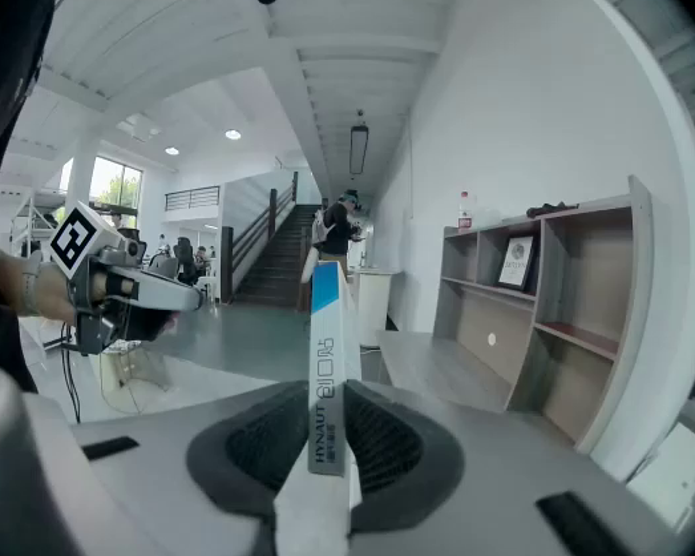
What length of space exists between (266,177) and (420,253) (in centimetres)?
399.3

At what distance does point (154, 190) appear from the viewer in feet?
16.793

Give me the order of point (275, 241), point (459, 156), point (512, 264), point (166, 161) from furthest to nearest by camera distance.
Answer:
point (166, 161) > point (275, 241) > point (459, 156) > point (512, 264)

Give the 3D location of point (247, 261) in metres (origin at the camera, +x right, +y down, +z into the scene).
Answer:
(-1.872, -0.326, 3.497)

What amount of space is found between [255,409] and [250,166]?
23.402ft

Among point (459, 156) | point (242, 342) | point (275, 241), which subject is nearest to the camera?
point (459, 156)

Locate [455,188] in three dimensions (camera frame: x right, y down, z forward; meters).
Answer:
(0.644, -0.533, 1.080)

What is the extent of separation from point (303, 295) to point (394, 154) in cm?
243.6

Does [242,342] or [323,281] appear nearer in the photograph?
[323,281]

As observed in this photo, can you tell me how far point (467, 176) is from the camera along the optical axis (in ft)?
3.098

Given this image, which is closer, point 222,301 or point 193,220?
point 222,301

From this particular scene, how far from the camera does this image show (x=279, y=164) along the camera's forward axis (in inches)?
218.39

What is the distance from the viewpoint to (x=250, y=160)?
17.755ft

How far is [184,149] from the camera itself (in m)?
4.678

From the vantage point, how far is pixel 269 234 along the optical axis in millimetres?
4340

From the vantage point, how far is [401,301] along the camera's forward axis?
6.776 ft

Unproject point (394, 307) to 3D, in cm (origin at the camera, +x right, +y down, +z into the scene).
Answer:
(56.7, 36.0, 239.6)

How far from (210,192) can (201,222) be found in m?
1.124

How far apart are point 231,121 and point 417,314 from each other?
19.490 feet

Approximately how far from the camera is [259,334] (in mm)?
1874

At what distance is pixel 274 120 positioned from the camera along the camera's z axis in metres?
3.993

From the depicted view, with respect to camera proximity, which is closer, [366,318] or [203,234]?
[366,318]

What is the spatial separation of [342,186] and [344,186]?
0.058m
